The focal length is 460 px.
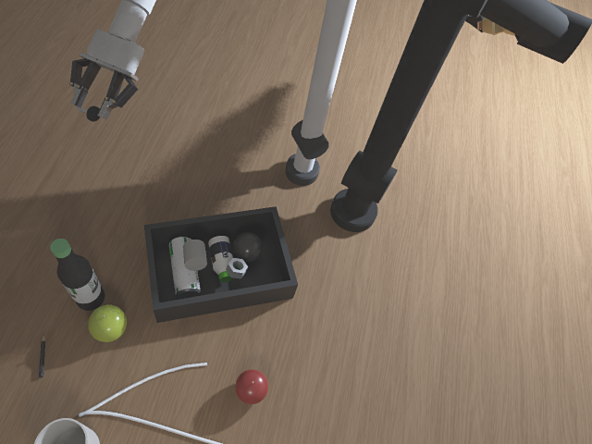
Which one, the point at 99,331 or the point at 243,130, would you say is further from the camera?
the point at 243,130

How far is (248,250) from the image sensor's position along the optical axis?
1015 mm

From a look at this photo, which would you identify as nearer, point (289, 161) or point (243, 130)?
point (289, 161)

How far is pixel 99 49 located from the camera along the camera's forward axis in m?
0.758

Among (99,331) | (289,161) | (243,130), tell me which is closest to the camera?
(99,331)

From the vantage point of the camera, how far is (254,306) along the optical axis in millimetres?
1014

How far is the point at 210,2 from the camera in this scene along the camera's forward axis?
1561mm

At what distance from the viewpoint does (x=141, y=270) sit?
101.8 cm

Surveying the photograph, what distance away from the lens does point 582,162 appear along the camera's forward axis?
1.397 metres

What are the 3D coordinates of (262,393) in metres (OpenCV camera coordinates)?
(-0.064, 0.325, 0.874)

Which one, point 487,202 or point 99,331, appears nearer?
point 99,331

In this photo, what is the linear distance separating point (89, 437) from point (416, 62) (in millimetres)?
818

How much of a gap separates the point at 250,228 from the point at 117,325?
370 mm

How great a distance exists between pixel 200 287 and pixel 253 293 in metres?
0.138

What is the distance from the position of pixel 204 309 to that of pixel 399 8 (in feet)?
4.322

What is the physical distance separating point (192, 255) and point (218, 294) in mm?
96

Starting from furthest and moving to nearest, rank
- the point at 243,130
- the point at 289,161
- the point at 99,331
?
1. the point at 243,130
2. the point at 289,161
3. the point at 99,331

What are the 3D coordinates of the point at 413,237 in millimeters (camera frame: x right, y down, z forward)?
(292, 38, 1173)

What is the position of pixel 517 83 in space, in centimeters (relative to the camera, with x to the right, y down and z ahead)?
(71.7, -44.9, 154.9)

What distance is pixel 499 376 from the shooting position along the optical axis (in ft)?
3.331

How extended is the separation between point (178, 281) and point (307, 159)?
1.417 ft

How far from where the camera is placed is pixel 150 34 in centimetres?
143.4

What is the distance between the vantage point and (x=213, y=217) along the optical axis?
40.56 inches
